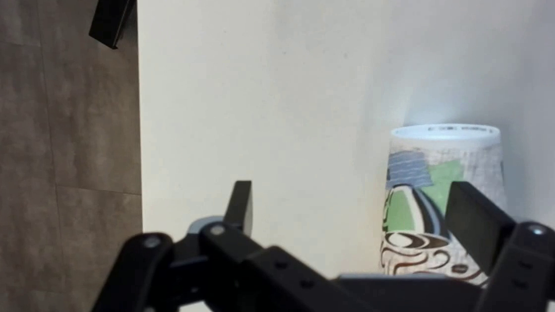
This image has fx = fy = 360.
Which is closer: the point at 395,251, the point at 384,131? That would be the point at 395,251.
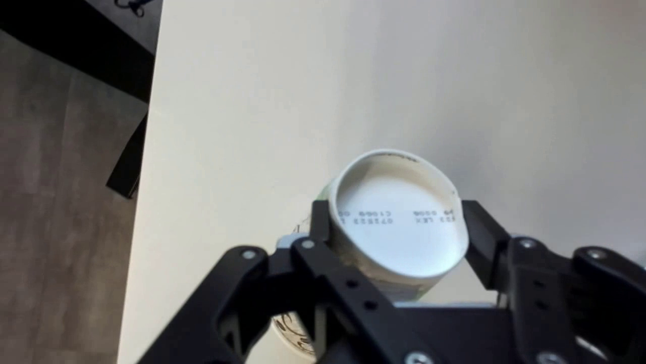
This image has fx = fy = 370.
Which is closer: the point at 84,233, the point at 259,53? That would be the point at 259,53.
